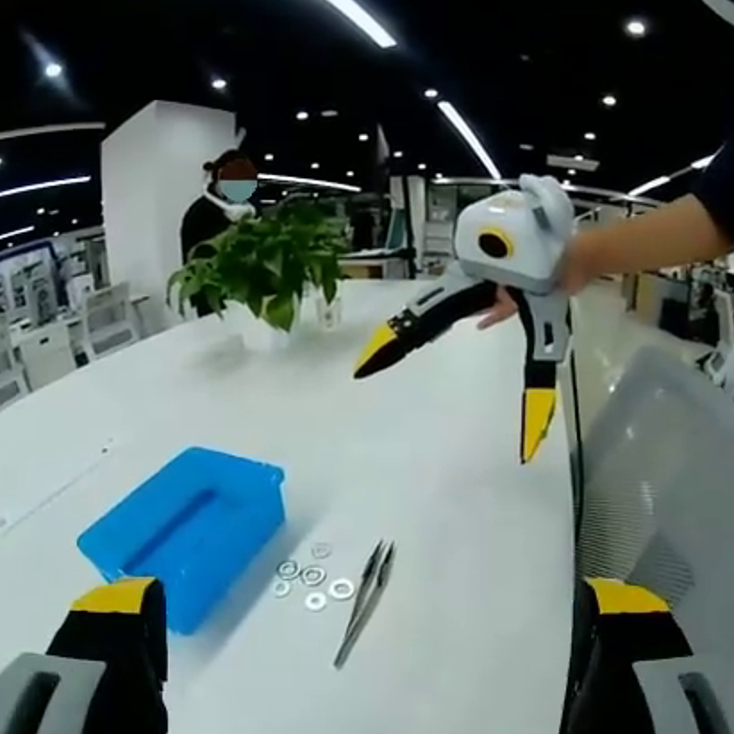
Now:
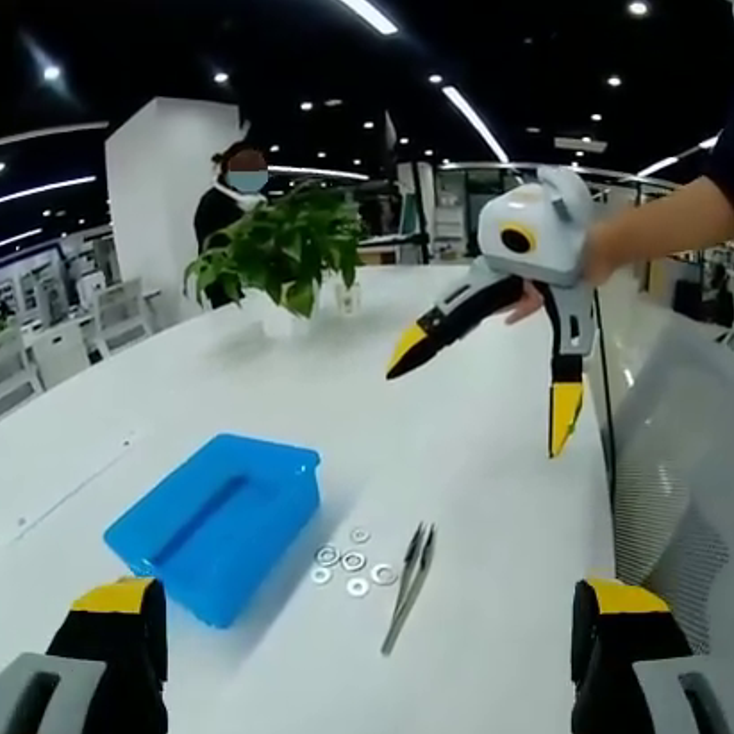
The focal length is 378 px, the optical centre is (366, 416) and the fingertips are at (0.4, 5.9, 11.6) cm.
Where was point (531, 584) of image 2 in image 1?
[490, 602]
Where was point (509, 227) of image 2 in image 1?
[488, 232]
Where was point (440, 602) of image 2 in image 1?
[399, 617]
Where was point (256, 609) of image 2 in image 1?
[218, 619]
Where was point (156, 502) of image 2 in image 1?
[127, 511]
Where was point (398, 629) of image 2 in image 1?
[352, 643]
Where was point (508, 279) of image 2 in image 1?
[482, 284]
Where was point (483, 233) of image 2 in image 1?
[460, 236]
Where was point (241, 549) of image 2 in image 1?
[204, 560]
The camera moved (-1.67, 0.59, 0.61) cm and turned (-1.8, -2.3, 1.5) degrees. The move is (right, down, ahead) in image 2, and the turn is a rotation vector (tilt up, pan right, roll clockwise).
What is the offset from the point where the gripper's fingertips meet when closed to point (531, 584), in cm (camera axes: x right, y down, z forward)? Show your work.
Match in image 1: (490, 602)
Lens distortion: too large to triangulate
Depth by eye ≈ 23.3 cm
Right of the camera ≈ 11.8 cm
Down from the camera ≈ 12.0 cm
From the fingertips = (right, down, depth) − fingertips = (11.8, 12.0, 23.3) − (0.4, 5.9, 11.6) = (11.4, 6.1, 11.7) cm
Would closing now pinch that exact spot? no
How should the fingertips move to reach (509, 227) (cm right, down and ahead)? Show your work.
Match in image 1: (488, 232)
Lens distortion: too large to triangulate
Depth by eye ≈ 21.8 cm
Right of the camera ≈ 9.6 cm
Down from the camera ≈ -12.7 cm
From the fingertips = (right, down, depth) − fingertips = (9.6, -12.7, 21.8) − (0.4, 5.9, 11.6) = (9.2, -18.6, 10.2) cm
Would closing now pinch that exact spot? no
